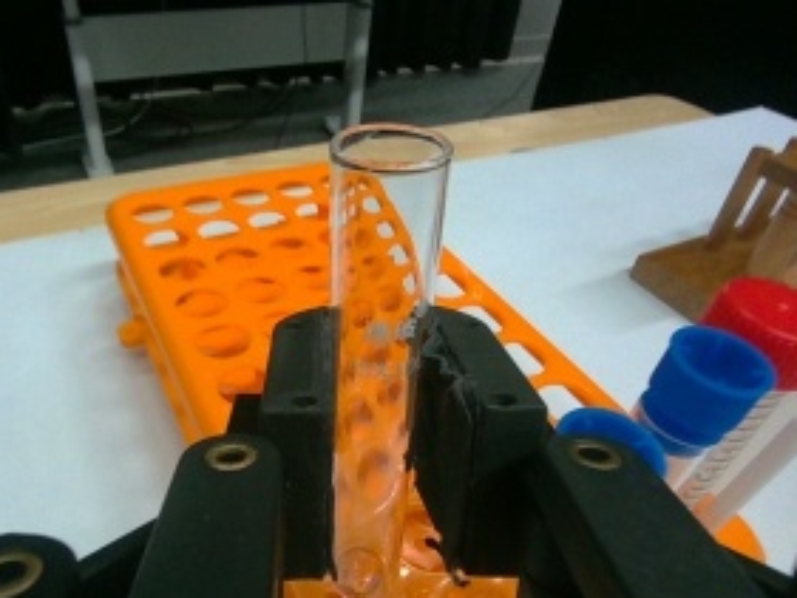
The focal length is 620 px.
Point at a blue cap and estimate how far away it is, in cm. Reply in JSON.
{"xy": [713, 378], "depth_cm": 10.1}
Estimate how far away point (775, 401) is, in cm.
11.2
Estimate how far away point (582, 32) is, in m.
1.33
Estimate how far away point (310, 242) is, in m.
0.26
